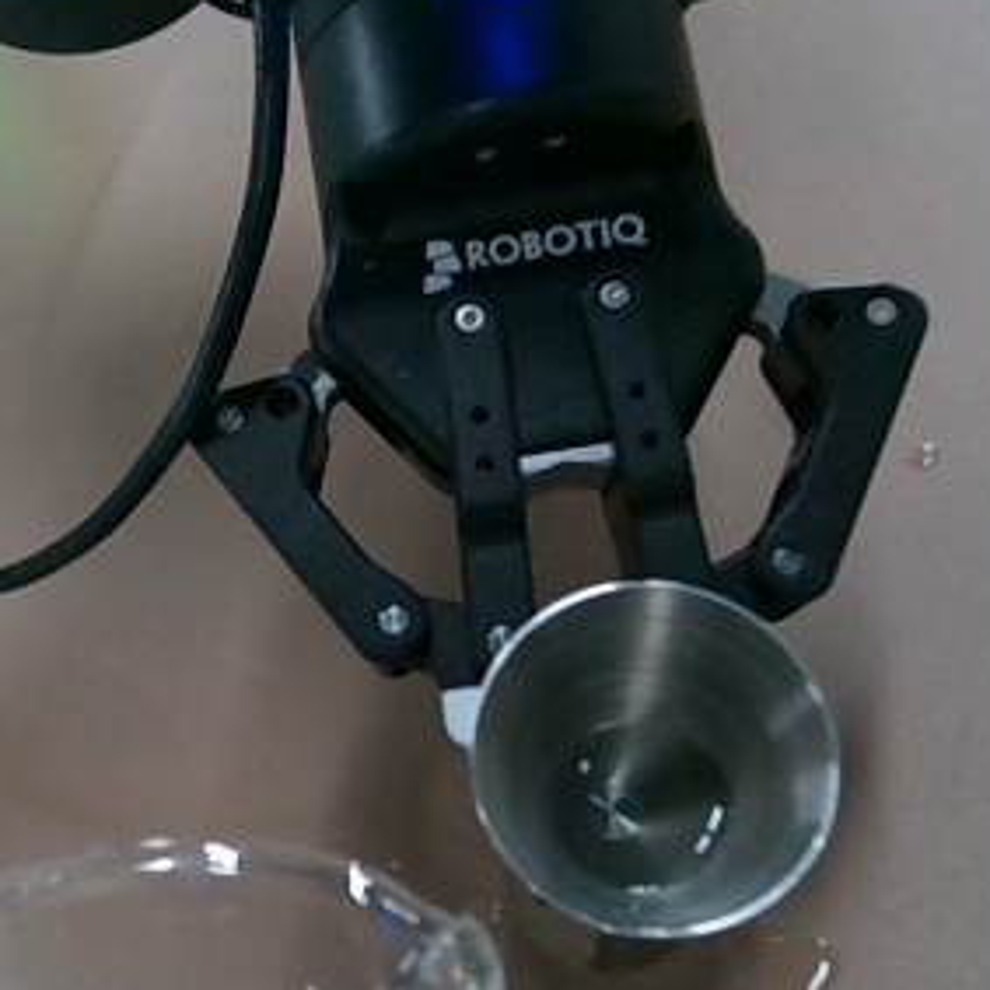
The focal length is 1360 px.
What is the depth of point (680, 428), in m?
0.23
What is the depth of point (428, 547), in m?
0.40
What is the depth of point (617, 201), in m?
0.24
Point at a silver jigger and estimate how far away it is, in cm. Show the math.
Pixel: (652, 739)
Edges: (474, 759), (837, 759)
Span in pixels = 837 - 474 = 363 px
Real span ≈ 4.7 cm
Distance = focal length * real span / span in pixels = 1360 * 4.7 / 363 = 17.6 cm
